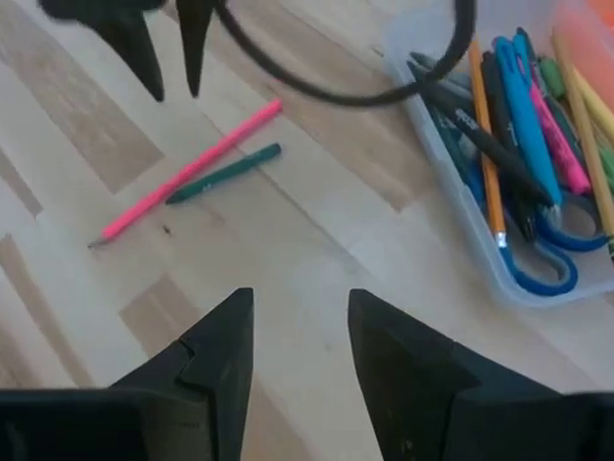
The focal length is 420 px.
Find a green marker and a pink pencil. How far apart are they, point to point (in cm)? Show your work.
Green marker: pixel (244, 165), depth ≈ 29.3 cm
Pink pencil: pixel (270, 110), depth ≈ 31.0 cm
Difference in the image plane ≈ 4.8 cm
Depth difference = 31.0 − 29.3 = 1.7 cm
Straight-line distance = √(difference in the image plane² + depth difference²) = √(4.8² + 1.7²) = 5.1 cm
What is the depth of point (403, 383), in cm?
7.4
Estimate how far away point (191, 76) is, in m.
0.240
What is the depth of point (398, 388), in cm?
7.5
